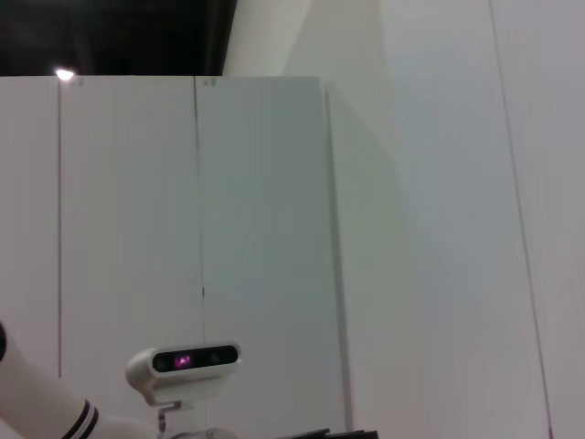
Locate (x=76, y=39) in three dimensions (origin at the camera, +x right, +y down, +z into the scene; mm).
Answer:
(-1603, -1312, 4034)

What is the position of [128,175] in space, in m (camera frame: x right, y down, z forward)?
(-0.436, -0.119, 1.425)

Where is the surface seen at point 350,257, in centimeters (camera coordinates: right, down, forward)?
(12.8, 8.9, 136.0)

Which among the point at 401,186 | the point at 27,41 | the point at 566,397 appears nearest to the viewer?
the point at 566,397

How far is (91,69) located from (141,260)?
348.0 cm

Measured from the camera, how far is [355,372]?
1.352 metres

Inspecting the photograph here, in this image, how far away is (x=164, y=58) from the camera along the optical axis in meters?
4.218

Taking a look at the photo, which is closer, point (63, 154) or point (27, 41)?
point (63, 154)

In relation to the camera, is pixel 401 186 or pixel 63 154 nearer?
pixel 401 186

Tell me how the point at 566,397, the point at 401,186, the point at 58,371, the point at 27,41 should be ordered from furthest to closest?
the point at 27,41 → the point at 58,371 → the point at 401,186 → the point at 566,397

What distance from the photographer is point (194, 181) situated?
1439mm

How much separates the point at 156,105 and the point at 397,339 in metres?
0.861

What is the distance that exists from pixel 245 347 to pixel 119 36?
3.287 m

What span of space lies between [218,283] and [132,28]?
3070 millimetres

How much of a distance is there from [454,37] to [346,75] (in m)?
0.495

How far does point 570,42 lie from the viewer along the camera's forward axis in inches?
25.12

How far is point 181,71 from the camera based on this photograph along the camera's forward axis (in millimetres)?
4356

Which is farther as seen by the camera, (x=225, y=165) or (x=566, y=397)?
(x=225, y=165)

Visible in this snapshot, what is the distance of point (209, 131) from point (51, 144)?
0.397m

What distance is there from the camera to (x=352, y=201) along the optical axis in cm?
133.5

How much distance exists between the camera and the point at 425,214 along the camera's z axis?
0.986 m

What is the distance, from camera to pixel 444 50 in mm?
907

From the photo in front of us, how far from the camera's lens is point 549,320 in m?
0.691
